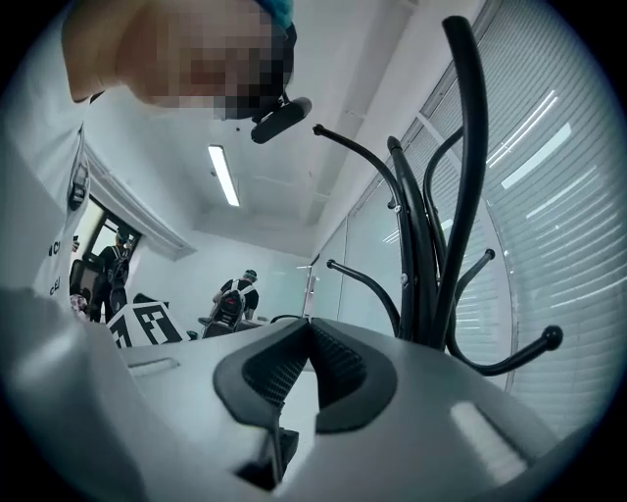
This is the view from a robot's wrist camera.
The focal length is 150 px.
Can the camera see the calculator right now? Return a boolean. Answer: false
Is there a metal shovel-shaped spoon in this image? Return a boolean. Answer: false
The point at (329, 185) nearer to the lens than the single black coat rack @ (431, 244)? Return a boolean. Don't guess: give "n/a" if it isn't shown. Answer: false
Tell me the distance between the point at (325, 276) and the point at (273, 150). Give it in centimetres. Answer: 260 centimeters
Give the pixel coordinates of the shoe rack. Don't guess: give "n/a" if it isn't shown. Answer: n/a
